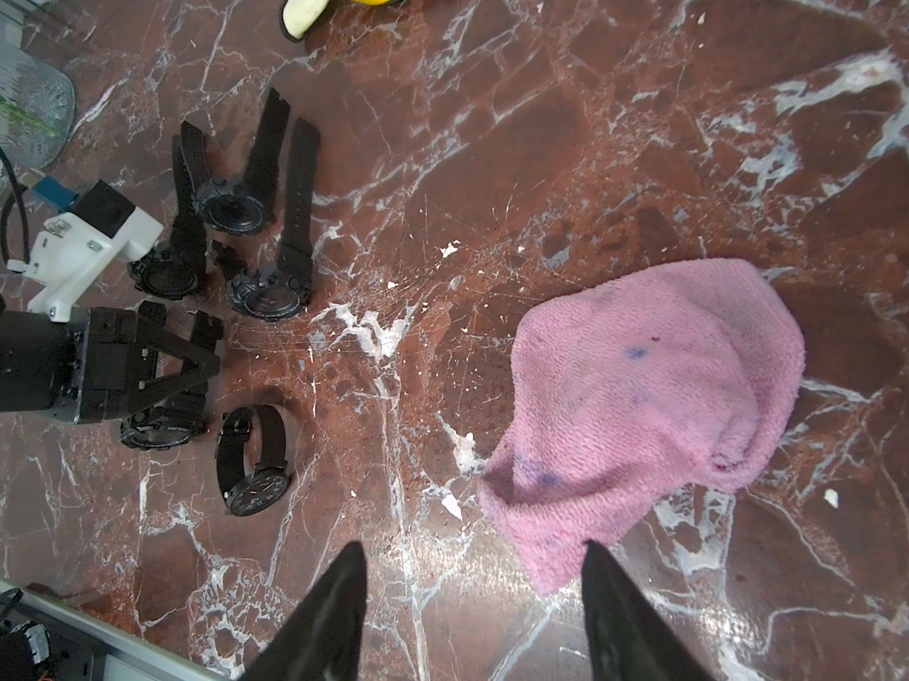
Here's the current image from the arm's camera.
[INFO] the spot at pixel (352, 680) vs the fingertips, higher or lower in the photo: Lower.
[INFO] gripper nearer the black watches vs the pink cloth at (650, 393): The pink cloth.
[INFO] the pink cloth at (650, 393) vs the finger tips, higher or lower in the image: Higher.
